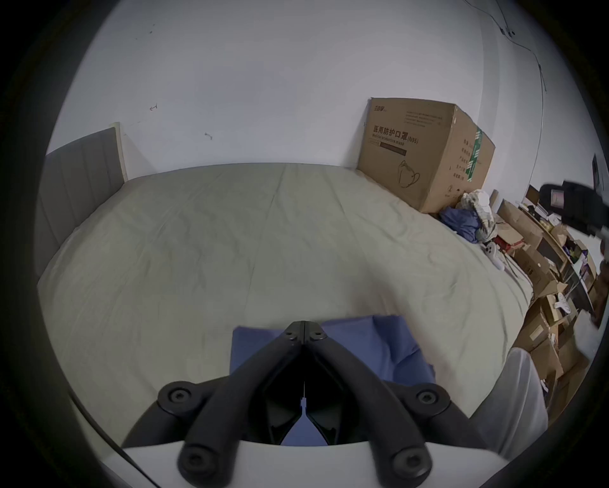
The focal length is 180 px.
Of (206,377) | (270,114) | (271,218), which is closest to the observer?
(206,377)

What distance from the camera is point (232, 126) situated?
78.0cm

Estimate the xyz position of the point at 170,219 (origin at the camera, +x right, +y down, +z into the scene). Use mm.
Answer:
(-370, -69, 401)

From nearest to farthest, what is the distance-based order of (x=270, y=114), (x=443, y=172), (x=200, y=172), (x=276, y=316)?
(x=276, y=316) → (x=443, y=172) → (x=200, y=172) → (x=270, y=114)

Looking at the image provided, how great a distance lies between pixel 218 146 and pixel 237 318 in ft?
3.14

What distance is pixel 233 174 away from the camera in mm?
712

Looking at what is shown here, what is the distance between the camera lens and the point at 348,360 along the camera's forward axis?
0.07 metres

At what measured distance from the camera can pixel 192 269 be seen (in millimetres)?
288

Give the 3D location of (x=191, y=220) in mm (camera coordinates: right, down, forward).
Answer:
(-296, -62, 405)

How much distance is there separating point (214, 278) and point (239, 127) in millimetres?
881

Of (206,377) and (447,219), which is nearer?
(206,377)

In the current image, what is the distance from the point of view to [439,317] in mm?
262

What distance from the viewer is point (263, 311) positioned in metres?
0.25

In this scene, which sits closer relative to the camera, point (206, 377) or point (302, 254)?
point (206, 377)

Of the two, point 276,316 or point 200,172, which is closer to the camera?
point 276,316

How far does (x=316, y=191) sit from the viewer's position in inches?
25.33

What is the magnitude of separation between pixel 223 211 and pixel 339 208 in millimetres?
345

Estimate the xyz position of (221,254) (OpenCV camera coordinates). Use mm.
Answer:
(-164, 20, 329)

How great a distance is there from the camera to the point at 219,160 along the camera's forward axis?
875mm

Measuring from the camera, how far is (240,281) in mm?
286

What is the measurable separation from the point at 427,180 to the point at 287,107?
79.3cm

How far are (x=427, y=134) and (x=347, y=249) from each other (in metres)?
0.66

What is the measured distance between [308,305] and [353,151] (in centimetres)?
109.8
